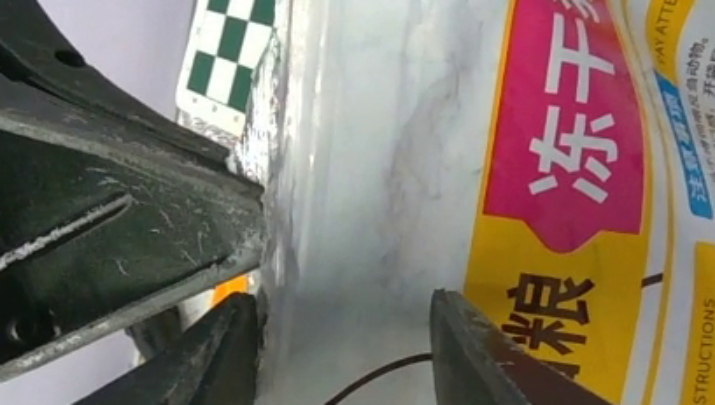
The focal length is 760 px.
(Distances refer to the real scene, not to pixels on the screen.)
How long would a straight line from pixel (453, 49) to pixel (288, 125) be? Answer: 33 millimeters
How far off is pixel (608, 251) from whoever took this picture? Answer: 147 millimeters
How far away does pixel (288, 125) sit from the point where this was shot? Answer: 138 millimeters
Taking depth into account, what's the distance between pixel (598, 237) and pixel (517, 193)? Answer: 19 millimeters
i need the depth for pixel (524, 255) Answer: 146 millimeters
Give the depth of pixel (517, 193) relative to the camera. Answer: 144 millimeters
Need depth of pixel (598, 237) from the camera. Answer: 147 millimeters
